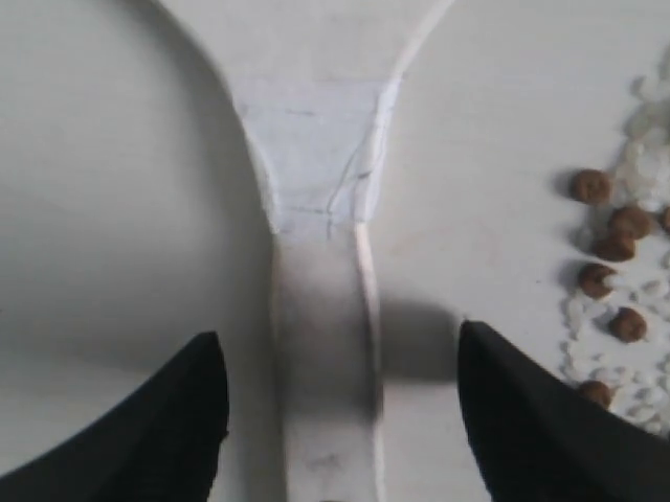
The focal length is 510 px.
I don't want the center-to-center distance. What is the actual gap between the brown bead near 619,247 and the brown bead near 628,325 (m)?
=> 0.012 m
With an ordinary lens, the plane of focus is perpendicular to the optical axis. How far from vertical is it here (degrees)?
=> 72 degrees
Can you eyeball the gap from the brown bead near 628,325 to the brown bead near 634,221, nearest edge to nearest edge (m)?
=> 0.017 m
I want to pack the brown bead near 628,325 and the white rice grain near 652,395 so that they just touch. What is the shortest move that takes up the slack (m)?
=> 0.015 m
